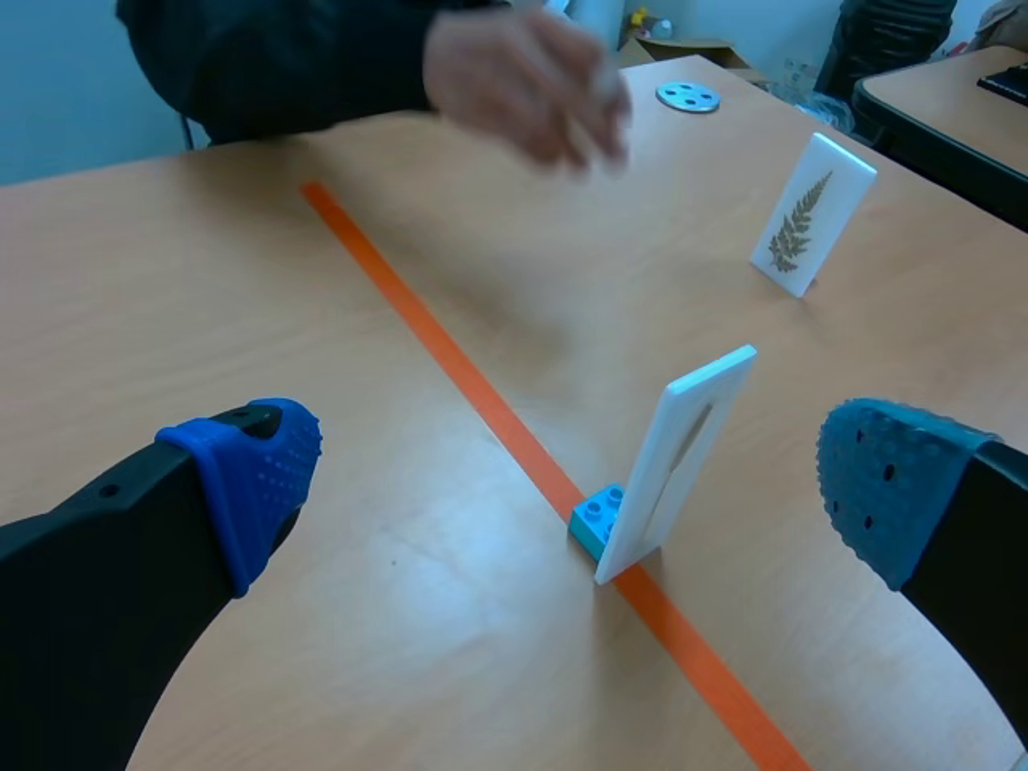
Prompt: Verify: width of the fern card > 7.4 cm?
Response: no

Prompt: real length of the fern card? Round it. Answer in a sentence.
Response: The physical length of the fern card comes to roughly 11 cm.

